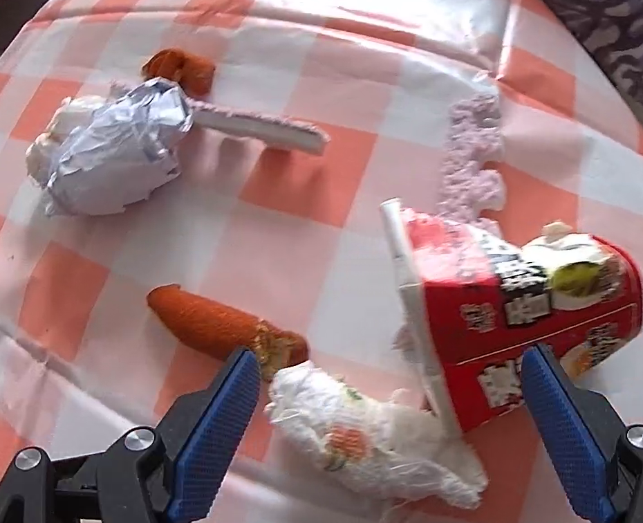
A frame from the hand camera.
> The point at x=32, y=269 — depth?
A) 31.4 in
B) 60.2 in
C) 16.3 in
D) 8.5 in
D) 8.5 in
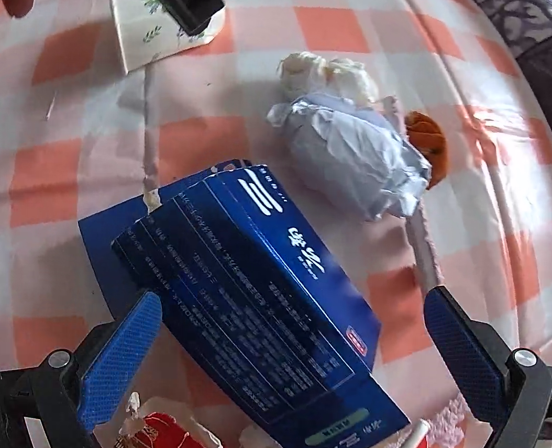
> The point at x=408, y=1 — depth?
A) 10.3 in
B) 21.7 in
A) 10.3 in
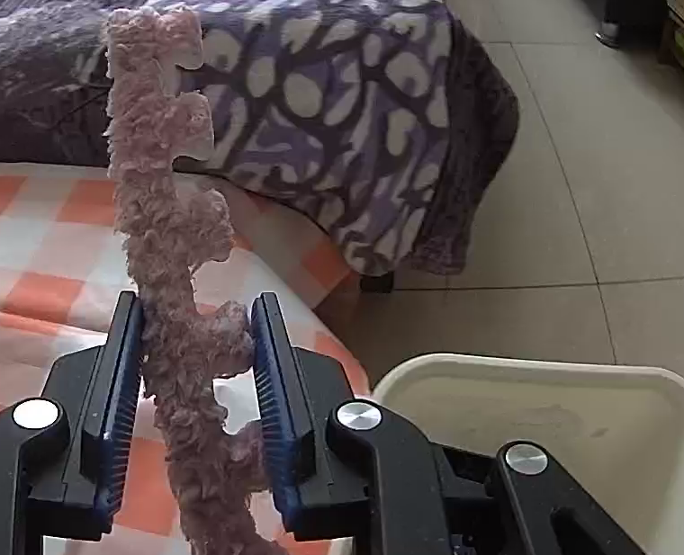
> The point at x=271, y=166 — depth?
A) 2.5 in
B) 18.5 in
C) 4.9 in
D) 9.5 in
B) 18.5 in
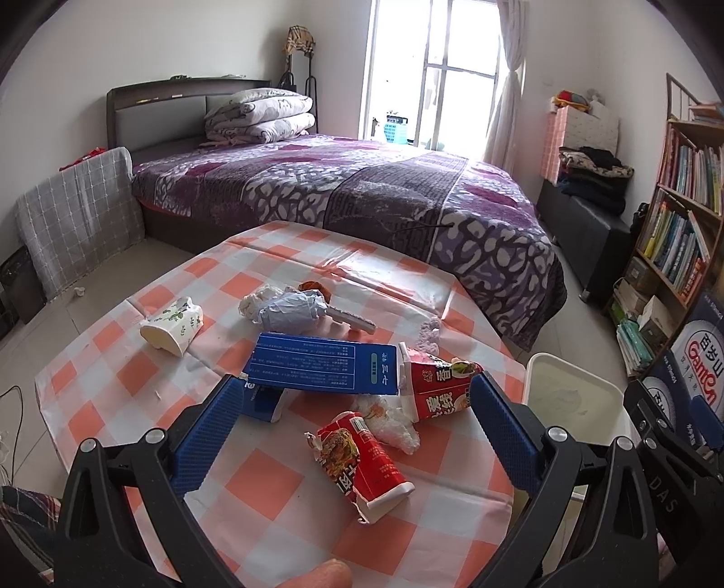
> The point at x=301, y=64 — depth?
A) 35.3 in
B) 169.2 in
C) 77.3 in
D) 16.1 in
C) 77.3 in
